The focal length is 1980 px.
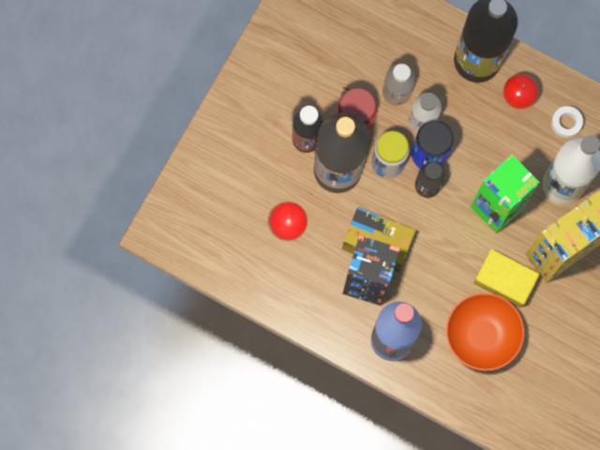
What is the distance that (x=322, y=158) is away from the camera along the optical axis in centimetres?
338.7

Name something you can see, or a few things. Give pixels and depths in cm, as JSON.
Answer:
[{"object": "bottle", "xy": [398, 84], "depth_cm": 351.1}, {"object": "jar", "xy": [390, 155], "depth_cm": 346.4}]

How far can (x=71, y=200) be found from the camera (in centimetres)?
417.9

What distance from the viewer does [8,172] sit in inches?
164.92

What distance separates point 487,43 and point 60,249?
117.9cm

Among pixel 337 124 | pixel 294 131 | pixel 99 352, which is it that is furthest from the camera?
pixel 99 352

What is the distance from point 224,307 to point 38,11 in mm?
761

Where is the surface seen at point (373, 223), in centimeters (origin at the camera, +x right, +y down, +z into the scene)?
(13.0, -0.2, 349.1)

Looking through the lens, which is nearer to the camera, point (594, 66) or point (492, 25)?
point (492, 25)

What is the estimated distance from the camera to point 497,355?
138.23 inches

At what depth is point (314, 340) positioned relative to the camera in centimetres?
352.0

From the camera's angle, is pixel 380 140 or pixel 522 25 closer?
pixel 380 140

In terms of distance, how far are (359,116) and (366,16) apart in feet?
0.832

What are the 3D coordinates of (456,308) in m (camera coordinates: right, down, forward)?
(0.276, 0.148, 3.497)

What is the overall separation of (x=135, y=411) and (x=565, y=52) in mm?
1199

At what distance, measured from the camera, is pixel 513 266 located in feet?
11.535

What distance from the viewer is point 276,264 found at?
3547mm

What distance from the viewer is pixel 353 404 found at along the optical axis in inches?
161.58
